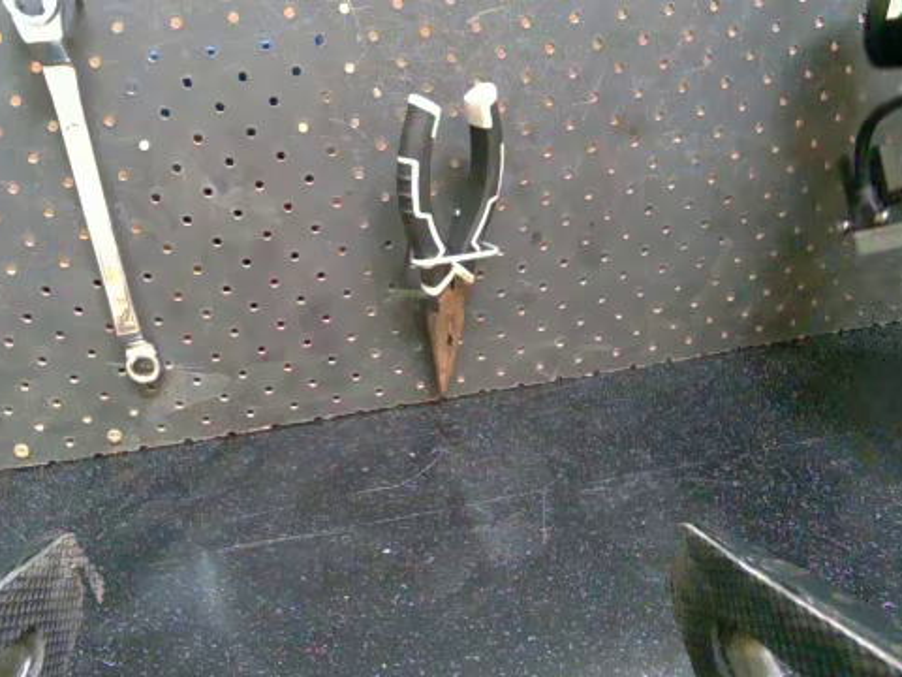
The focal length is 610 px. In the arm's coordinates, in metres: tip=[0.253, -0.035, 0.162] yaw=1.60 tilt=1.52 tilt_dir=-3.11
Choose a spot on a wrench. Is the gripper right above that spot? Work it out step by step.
Wrench: at (94, 179)
Spot straight below the gripper: below the picture
Gap right in the picture: about -0.140 m
Gap up in the picture: about 0.213 m
Picture right, in the arm's axes = (cos(yaw), sin(yaw)) = (cos(1.60), sin(1.60)) = (-0.029, 1.000)
Picture up, in the arm's axes = (-sin(yaw), cos(yaw)) = (-1.000, -0.029)
Move = gap right * picture right + gap up * picture up = -0.140 * (-0.029, 1.000) + 0.213 * (-1.000, -0.029) = (-0.209, -0.146) m
Goal = tip + move = (0.253, -0.035) + (-0.209, -0.146) = (0.044, -0.181) m
Length of the move = sqrt((-0.209)^2 + (-0.146)^2) = 0.255 m
Lined up (within 0.02 m)? 0.255 >= 0.02, so no
